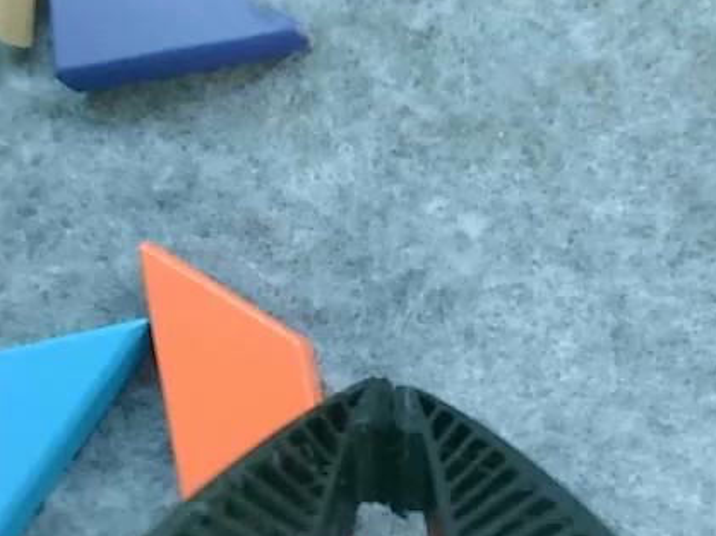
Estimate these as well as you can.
Measure the straight-line distance from the point at (x=446, y=384) to the blue triangle at (x=31, y=418). Measure in millimeters.
=> The straight-line distance between the point at (x=446, y=384) and the blue triangle at (x=31, y=418) is 69 mm.
Which is more close to camera, the point at (x=214, y=495) or the blue triangle at (x=31, y=418)?
=> Of the point at (x=214, y=495) and the blue triangle at (x=31, y=418), the one in front from the camera's view is the point at (x=214, y=495).
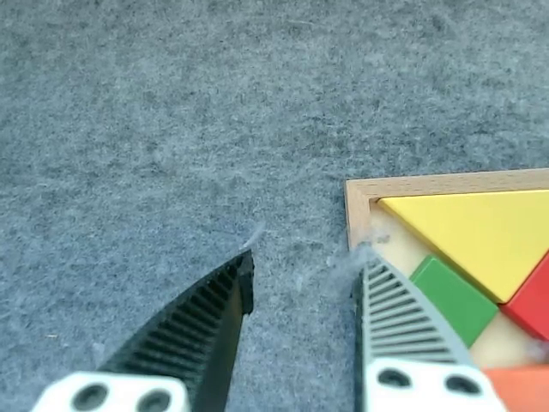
Measure the straight-line distance from the tray at (x=356, y=210) to the point at (x=313, y=393). Measure in millimeters.
=> The straight-line distance between the tray at (x=356, y=210) and the point at (x=313, y=393) is 82 mm.
Which is more close to camera, the point at (x=429, y=372) or the point at (x=330, y=85)?
=> Of the point at (x=429, y=372) and the point at (x=330, y=85), the one in front from the camera's view is the point at (x=429, y=372).
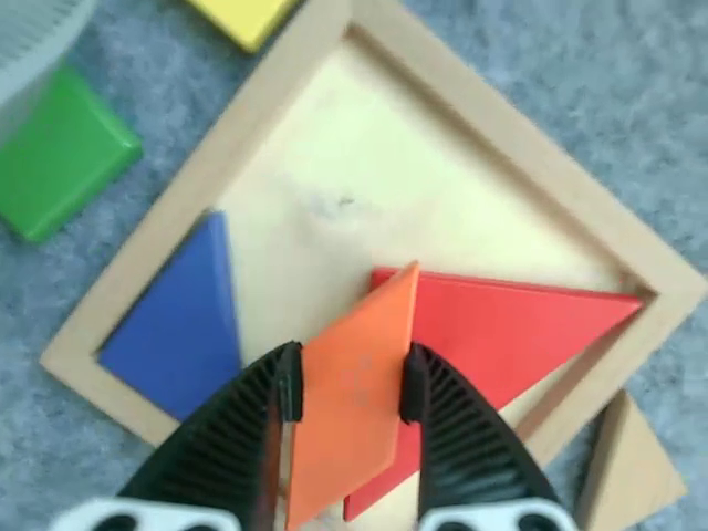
Measure the straight-line distance from the blue triangle at (x=178, y=333) to the point at (x=110, y=322). Measure in millimeters.
=> The straight-line distance between the blue triangle at (x=178, y=333) and the point at (x=110, y=322) is 17 mm.
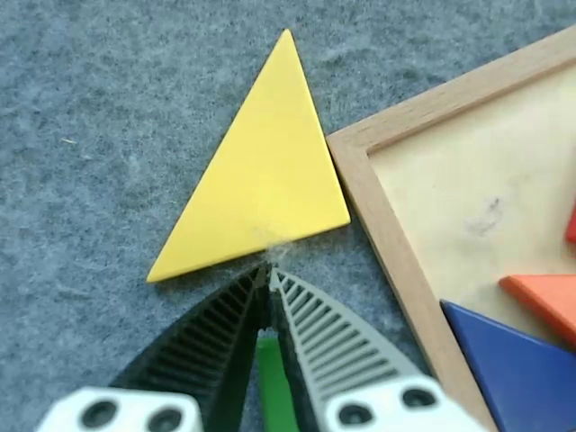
Measure the straight-line distance from the yellow triangle at (x=262, y=180) to the point at (x=444, y=182). Measure in millimeters.
=> The straight-line distance between the yellow triangle at (x=262, y=180) and the point at (x=444, y=182) is 59 mm.
